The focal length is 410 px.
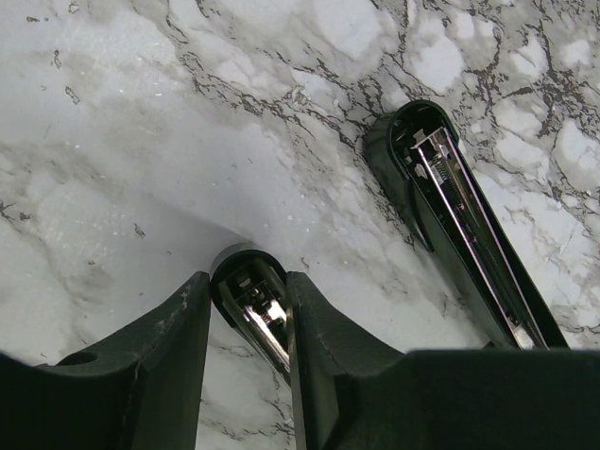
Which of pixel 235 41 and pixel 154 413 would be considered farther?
pixel 235 41

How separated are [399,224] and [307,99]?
0.07 metres

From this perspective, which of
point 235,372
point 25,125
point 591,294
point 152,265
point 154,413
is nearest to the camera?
point 154,413

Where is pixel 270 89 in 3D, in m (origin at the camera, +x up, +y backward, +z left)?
(0.052, -0.158, 0.012)

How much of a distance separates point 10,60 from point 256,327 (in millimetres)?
128

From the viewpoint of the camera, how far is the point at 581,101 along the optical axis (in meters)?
0.20

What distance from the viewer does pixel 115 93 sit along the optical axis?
0.467 feet

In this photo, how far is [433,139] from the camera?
153mm

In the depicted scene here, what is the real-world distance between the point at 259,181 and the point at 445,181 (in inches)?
2.81

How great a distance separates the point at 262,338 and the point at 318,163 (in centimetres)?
7.4

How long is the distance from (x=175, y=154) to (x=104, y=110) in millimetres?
29

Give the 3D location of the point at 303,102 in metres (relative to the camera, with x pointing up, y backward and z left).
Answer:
(0.048, -0.162, -0.001)

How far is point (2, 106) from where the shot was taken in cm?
13.3

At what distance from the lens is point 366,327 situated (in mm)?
194

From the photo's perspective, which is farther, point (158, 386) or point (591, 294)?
point (591, 294)

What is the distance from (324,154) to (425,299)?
0.09 metres

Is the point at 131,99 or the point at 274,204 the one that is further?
the point at 274,204

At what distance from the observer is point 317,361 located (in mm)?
72

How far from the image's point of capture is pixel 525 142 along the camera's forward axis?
19.5cm

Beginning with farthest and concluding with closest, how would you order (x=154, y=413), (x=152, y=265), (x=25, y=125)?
(x=152, y=265) > (x=25, y=125) > (x=154, y=413)

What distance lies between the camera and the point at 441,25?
17.1cm

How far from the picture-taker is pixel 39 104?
5.36 inches

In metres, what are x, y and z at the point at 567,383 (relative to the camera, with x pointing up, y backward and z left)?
(-0.013, -0.035, -0.022)
